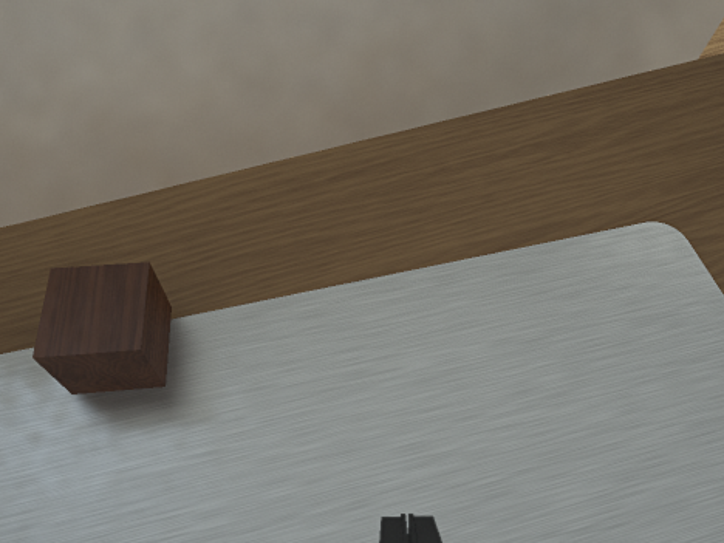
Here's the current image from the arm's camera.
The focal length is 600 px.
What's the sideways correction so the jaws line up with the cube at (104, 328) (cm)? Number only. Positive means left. +11.1
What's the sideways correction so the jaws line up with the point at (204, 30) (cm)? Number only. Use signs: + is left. +14.3
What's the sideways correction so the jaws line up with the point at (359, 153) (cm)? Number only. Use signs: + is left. +1.5
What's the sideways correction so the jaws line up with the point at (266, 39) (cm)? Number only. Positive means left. +9.7
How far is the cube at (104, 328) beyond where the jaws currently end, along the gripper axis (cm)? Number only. 6.9
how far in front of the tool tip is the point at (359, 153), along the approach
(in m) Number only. 0.185
